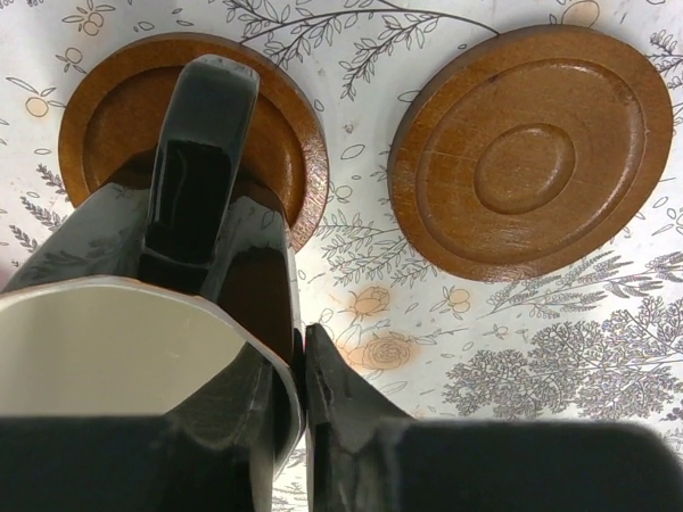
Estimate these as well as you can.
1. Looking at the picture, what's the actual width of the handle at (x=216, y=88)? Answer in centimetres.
1.5 centimetres
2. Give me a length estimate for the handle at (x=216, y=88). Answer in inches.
1.9 inches
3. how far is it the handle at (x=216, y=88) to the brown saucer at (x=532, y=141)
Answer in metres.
0.149 metres
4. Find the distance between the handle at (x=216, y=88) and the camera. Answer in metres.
0.095 metres
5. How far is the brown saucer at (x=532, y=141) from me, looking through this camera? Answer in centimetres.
19.5 centimetres
